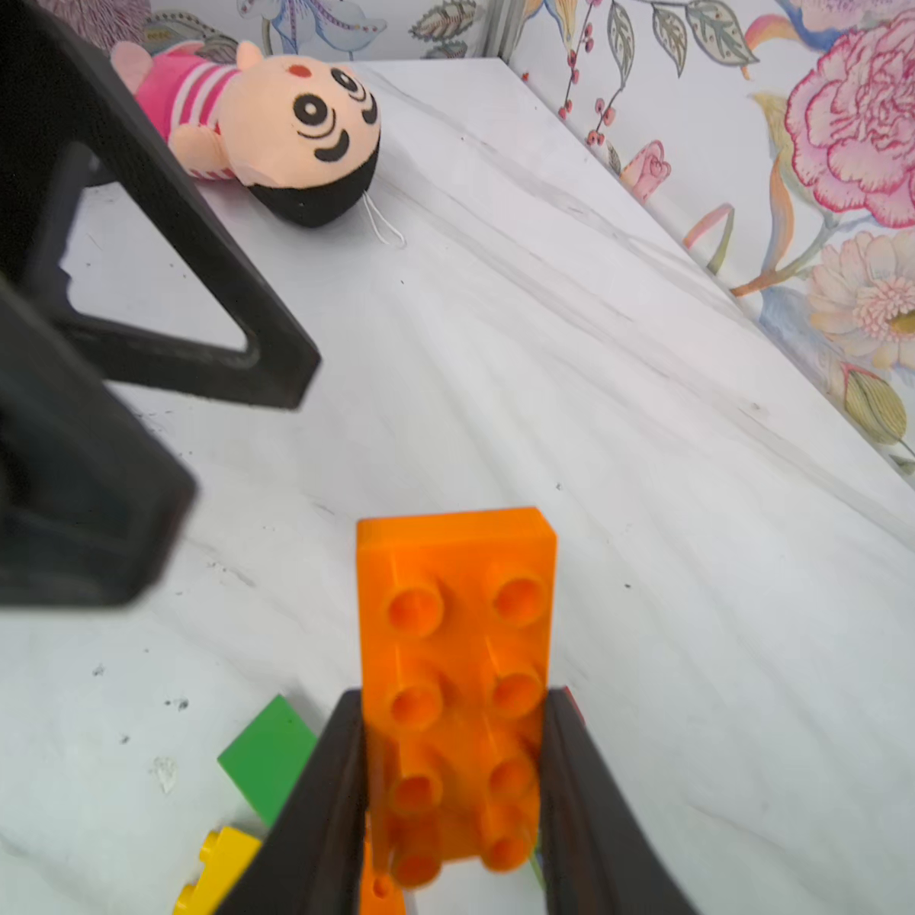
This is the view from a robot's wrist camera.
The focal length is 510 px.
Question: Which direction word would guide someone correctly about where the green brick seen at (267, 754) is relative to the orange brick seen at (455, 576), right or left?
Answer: left

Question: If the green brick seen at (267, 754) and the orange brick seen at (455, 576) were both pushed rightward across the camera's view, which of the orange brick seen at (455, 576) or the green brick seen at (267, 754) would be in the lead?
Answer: the orange brick

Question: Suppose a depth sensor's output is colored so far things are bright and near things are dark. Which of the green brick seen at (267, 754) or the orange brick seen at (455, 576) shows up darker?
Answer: the orange brick

